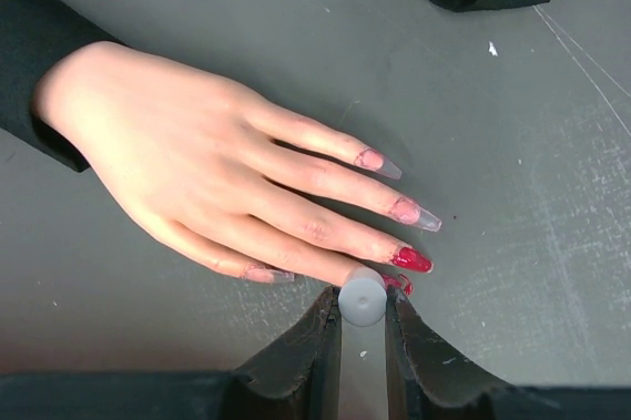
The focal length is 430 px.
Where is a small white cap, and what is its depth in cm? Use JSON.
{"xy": [363, 294], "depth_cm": 12.6}
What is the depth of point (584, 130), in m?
0.19
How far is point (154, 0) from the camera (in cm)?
21.2
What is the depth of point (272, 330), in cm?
23.4
